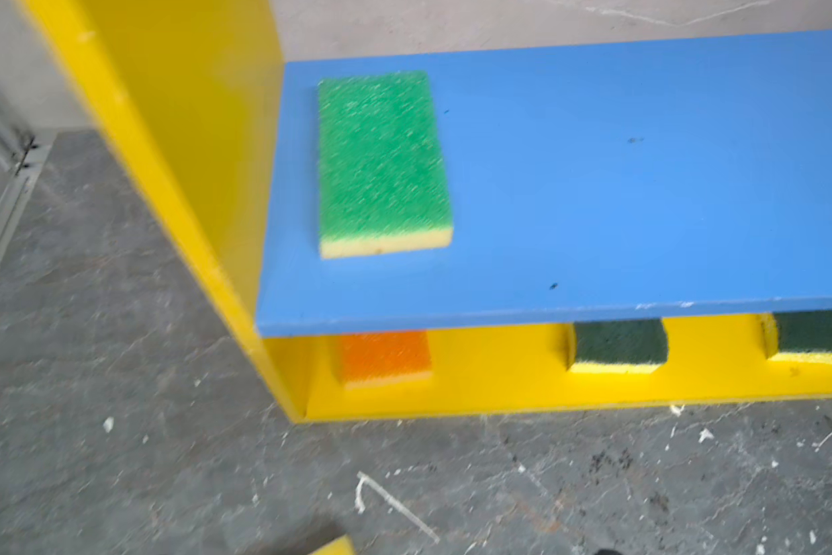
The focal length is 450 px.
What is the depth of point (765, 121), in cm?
27.4
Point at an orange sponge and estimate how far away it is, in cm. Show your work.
Position in the image: (386, 359)
Edges: (339, 361), (430, 356)
Size in pixels = sqrt((430 - 339)**2 + (361 - 356)**2) = 91 px
True size ~ 6.8 cm
Depth = focal length * true size / size in pixels = 450 * 6.8 / 91 = 33.6 cm
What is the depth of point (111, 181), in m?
0.477
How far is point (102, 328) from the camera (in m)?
0.394
